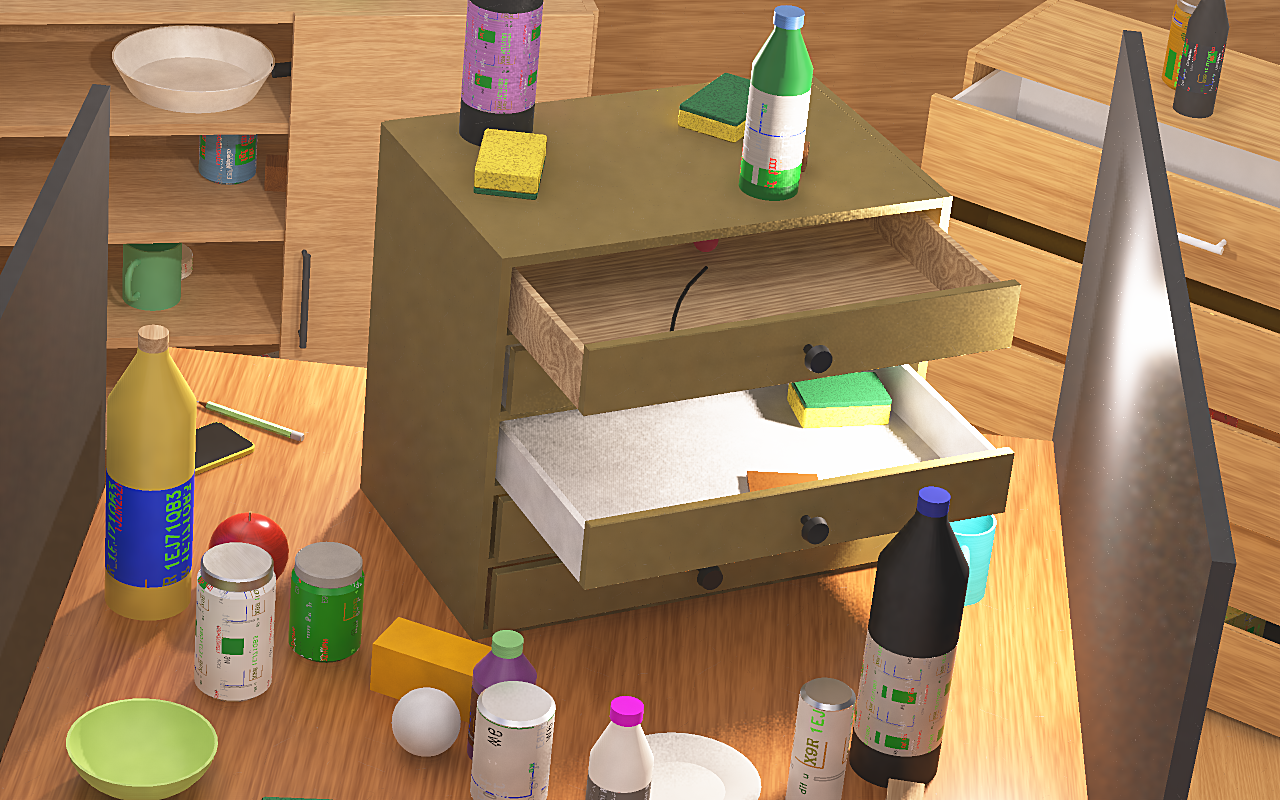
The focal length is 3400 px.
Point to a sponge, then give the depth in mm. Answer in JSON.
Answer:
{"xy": [840, 401], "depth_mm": 3542}

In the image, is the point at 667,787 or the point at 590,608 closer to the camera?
the point at 667,787

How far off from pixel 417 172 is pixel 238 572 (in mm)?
452

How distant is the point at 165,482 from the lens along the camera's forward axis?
11.105 feet

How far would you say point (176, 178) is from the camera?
518.2 centimetres

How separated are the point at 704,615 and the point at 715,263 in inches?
14.75

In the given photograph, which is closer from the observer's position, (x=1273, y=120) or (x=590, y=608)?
(x=590, y=608)

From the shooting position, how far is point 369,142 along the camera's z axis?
197.10 inches

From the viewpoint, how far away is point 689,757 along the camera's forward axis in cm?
332.8

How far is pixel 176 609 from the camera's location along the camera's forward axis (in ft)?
11.389

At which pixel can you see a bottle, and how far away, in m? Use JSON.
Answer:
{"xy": [910, 648], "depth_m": 3.242}

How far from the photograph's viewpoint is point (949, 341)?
334.1cm

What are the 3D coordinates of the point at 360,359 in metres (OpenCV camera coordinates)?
(-0.426, -0.062, 5.188)

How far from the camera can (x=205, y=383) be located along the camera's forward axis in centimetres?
388.9

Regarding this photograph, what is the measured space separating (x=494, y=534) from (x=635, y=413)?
0.216 m

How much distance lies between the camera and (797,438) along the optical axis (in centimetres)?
352.8

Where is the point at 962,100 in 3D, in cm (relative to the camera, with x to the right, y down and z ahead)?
(48.5, -45.1, 512.1)

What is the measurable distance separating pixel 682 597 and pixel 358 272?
1.665 m

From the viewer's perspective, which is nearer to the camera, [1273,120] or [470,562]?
[470,562]
